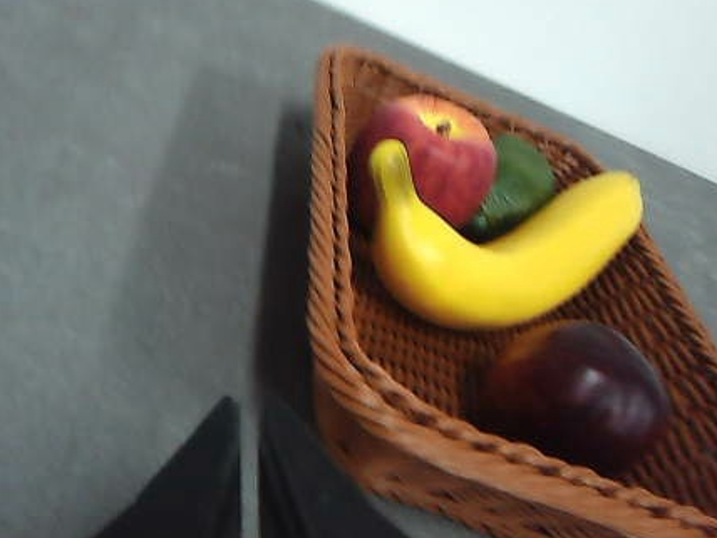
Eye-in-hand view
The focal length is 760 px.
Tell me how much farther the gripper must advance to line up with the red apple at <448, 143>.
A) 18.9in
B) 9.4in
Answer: B
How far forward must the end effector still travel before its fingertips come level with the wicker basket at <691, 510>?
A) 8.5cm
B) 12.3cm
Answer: A
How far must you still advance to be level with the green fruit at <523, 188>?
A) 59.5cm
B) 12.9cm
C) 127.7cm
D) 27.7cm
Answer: D
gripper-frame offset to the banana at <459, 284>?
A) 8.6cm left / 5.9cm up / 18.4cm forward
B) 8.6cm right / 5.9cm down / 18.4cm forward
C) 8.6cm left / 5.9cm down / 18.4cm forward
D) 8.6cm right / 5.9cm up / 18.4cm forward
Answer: B
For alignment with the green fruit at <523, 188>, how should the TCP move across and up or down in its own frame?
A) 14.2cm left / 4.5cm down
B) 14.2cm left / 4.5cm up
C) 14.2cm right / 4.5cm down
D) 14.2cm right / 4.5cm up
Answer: C
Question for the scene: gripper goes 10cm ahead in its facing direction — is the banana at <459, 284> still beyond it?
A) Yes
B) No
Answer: A
